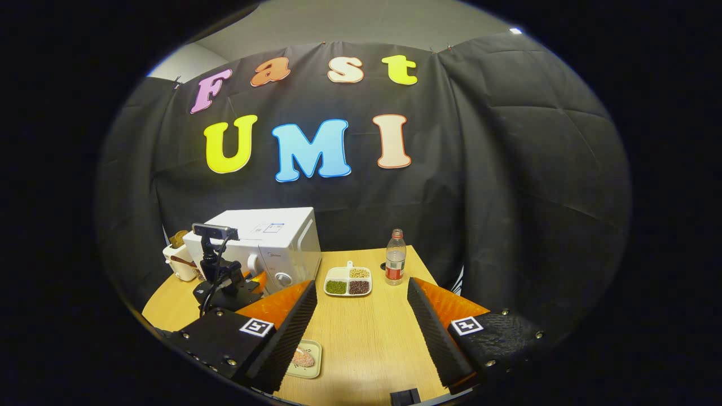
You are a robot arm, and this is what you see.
camera-to-table at <366, 333> distance ... 34.7 cm
depth at point <287, 219> ... 53.5 cm
nearest to cam (point <325, 305>|point <272, 83>) ... point <325, 305>
true distance point <263, 167> to the table at <366, 333> ... 81.2 cm
which farther point <503, 182> or point <405, 227> ... point <405, 227>
point <322, 92> depth estimate ... 66.3 cm
distance point <272, 83> to point <405, 227> ... 107.3 cm
